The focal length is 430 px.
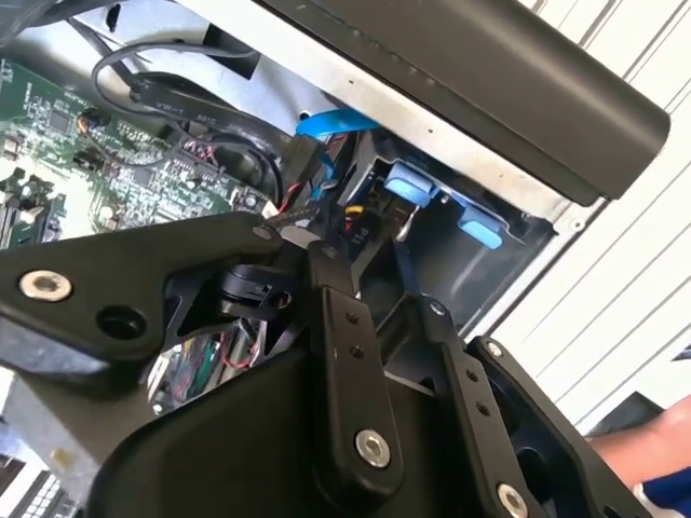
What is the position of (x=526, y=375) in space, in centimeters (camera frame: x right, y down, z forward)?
(4.8, 3.1, 11.2)

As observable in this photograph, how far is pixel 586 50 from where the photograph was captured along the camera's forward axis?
10.63 inches

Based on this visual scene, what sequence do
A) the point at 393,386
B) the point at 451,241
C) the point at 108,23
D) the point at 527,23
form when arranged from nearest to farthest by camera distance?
1. the point at 393,386
2. the point at 527,23
3. the point at 108,23
4. the point at 451,241

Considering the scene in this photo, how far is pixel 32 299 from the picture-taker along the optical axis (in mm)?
63

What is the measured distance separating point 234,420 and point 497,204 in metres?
0.125

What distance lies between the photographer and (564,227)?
0.144 m

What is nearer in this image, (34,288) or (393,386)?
(34,288)

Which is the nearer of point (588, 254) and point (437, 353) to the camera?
point (437, 353)

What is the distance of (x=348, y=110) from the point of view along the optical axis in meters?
0.143

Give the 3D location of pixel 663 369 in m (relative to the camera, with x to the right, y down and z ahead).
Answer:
(0.391, 0.138, 0.518)

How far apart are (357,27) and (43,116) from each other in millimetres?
259

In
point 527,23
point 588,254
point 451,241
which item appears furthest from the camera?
point 588,254

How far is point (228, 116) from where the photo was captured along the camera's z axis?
0.131 m

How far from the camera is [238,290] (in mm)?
103

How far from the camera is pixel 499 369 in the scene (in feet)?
0.359

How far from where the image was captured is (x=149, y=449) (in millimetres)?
57

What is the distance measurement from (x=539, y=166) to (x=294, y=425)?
0.110 metres

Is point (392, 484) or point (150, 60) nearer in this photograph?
point (392, 484)

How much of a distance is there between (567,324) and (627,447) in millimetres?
313

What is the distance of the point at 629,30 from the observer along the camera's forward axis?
0.264m

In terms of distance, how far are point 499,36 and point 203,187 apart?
0.227 m

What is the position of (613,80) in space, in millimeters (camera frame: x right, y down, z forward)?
(83, -54, 130)
